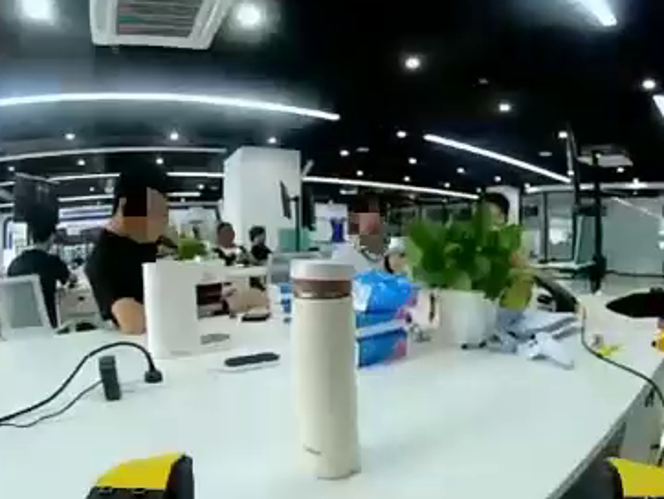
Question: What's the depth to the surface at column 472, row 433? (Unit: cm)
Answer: approximately 43.0 centimetres

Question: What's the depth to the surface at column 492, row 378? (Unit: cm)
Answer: approximately 62.1 centimetres

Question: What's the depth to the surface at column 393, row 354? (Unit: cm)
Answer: approximately 78.5 centimetres

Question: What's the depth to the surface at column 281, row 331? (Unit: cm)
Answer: approximately 106.3 centimetres

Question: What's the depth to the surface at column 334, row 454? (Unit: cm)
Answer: approximately 35.6 centimetres

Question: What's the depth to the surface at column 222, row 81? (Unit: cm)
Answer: approximately 403.0 centimetres

